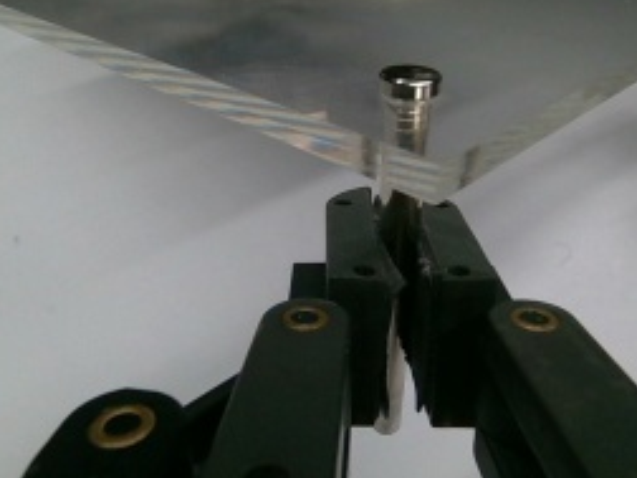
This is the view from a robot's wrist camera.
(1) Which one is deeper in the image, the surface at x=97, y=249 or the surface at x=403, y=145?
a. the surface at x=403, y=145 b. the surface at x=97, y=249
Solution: b.
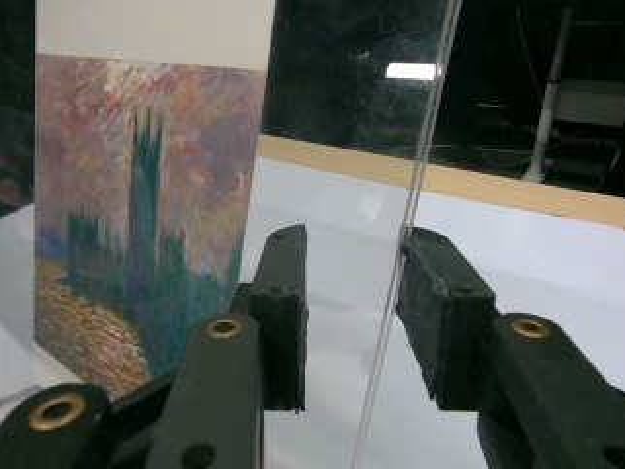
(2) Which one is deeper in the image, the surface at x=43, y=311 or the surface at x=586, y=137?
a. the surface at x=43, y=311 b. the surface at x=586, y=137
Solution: b.
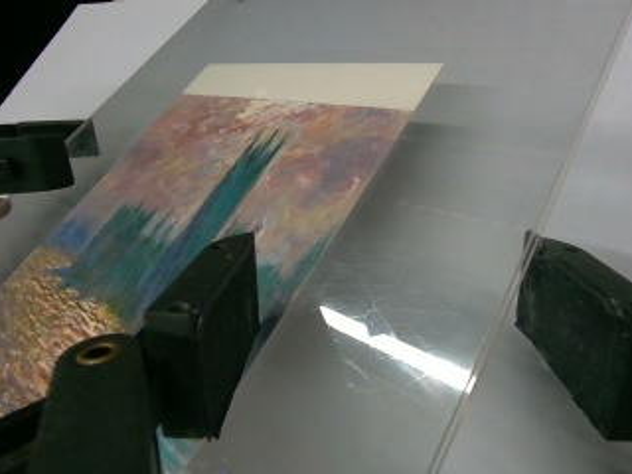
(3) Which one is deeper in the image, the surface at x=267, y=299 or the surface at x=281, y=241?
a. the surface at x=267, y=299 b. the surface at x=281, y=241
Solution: b.
